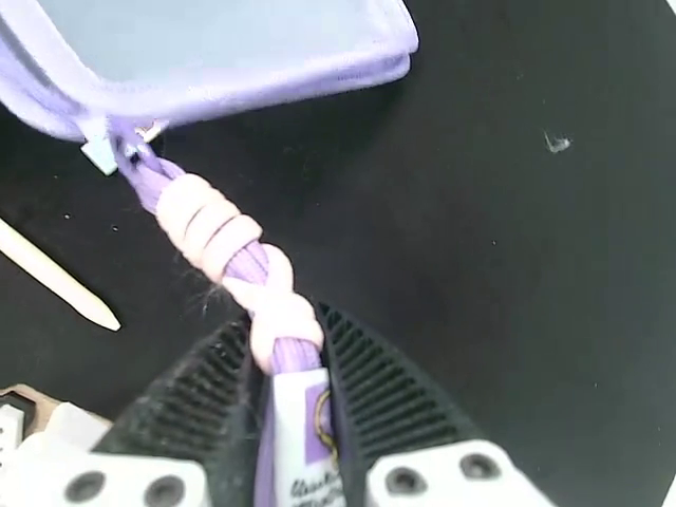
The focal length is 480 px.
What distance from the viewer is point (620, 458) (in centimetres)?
38.4

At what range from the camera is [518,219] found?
34.5 centimetres

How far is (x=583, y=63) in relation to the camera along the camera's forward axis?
36.1cm

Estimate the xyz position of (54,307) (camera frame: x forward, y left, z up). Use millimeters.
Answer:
(245, 141, -31)

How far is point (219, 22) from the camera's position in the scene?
10.22 inches

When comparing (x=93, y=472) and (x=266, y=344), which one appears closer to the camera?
(x=93, y=472)

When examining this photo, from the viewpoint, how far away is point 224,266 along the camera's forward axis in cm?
11.8

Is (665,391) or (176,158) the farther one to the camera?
(665,391)

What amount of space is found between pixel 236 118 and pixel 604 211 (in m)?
0.287

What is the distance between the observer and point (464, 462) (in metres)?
0.078

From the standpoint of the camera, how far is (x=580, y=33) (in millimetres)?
359

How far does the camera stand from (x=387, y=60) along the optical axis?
29.5cm

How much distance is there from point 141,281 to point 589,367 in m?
0.330

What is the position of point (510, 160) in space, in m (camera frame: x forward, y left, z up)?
(0.341, -0.127, 0.062)

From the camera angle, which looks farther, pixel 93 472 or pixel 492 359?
pixel 492 359

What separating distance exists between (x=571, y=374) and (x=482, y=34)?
0.843 ft

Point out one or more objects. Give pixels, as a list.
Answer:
- zip slider (107, 155)
- braided pull cord (217, 236)

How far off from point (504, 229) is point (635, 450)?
0.731 feet
